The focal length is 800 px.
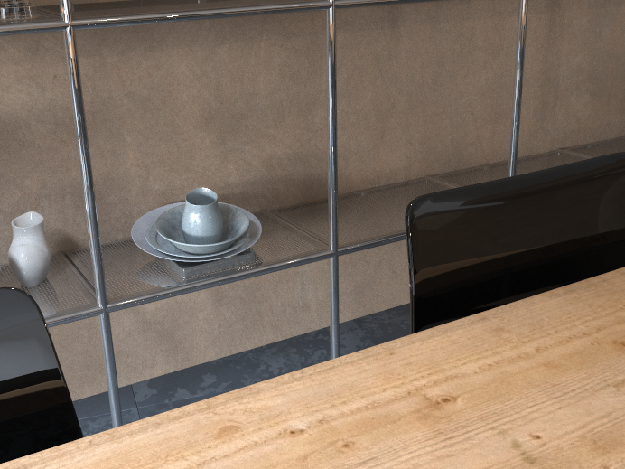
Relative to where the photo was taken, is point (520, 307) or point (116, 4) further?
point (116, 4)

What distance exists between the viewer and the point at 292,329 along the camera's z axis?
2.39 m

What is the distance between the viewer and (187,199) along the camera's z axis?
1836mm

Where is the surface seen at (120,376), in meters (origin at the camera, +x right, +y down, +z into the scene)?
(-0.51, 0.38, 2.14)

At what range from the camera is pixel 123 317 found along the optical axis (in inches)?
82.4

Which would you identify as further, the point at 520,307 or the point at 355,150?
the point at 355,150

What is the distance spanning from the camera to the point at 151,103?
77.2 inches

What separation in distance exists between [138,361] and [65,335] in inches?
8.7

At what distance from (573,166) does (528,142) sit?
159 centimetres

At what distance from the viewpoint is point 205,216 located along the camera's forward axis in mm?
1806

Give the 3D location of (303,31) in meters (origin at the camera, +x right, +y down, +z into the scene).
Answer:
(-0.03, -0.54, 2.11)

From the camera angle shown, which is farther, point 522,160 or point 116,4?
point 522,160

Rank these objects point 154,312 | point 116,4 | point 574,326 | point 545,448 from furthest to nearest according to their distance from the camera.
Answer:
point 154,312 → point 116,4 → point 574,326 → point 545,448

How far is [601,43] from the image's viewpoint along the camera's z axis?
2703 mm

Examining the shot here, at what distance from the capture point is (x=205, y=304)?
221 cm

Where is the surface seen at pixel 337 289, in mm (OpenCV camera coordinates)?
(60, 134, 1946)

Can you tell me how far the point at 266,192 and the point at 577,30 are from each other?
121cm

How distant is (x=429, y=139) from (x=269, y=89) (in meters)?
0.58

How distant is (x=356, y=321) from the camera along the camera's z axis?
8.16 ft

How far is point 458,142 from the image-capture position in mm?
2507

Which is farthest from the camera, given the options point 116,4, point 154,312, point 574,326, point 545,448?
point 154,312

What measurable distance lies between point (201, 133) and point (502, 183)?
1134mm

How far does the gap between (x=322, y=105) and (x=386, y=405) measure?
1.56m
